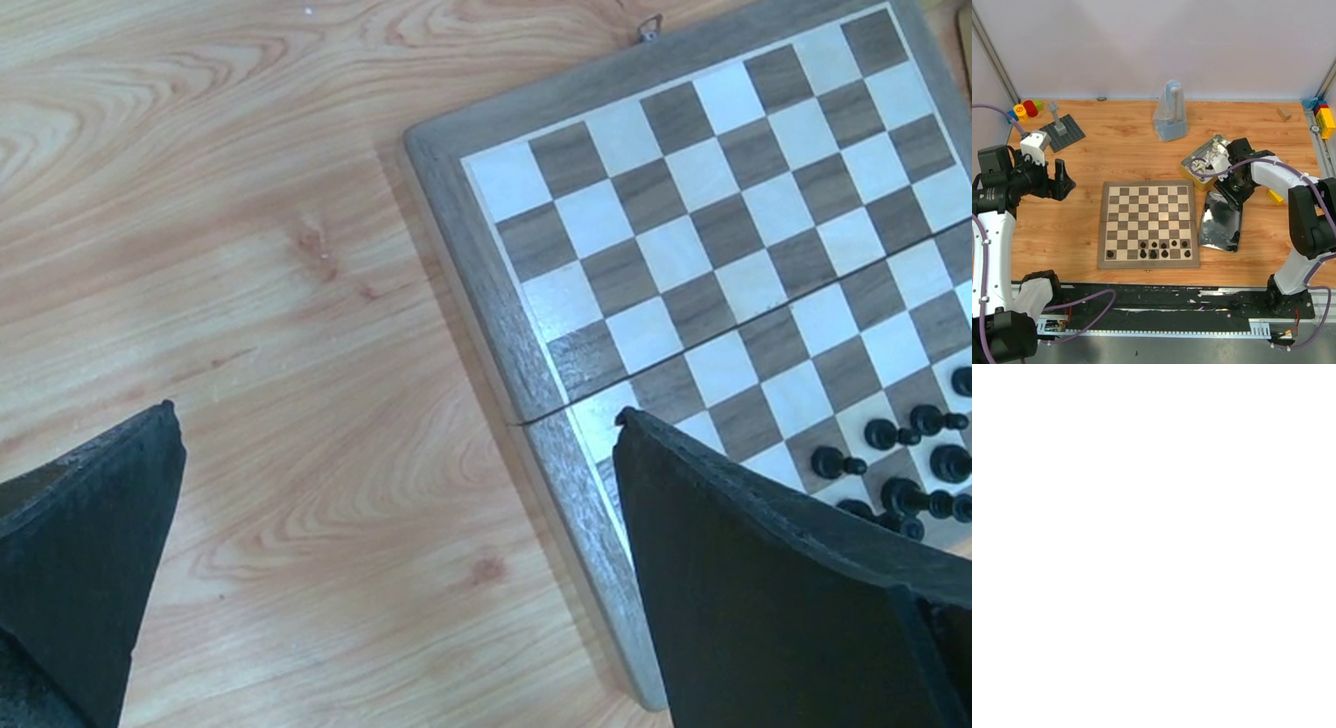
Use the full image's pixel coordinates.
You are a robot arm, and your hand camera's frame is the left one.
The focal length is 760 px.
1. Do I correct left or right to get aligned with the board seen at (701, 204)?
right
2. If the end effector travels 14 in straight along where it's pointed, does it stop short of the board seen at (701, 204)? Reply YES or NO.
NO
